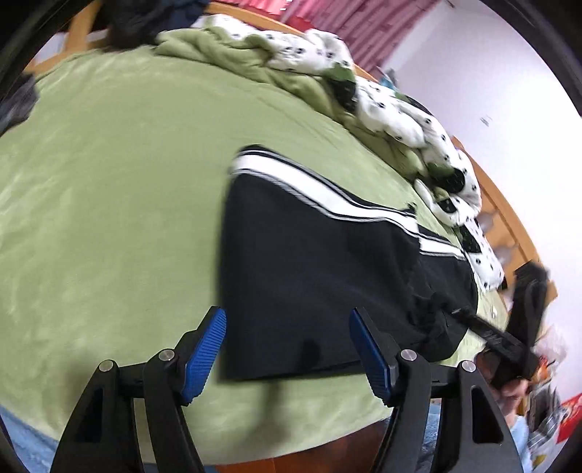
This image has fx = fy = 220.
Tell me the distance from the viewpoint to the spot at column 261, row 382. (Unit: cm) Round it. 14 cm.
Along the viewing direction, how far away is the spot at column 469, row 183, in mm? 679 mm.
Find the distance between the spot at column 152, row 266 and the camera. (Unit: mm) 141 mm.
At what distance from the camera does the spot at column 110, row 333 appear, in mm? 101 mm.
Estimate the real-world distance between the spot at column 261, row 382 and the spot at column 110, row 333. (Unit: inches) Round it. 4 in.
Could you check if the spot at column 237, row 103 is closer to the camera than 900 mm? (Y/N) Y.
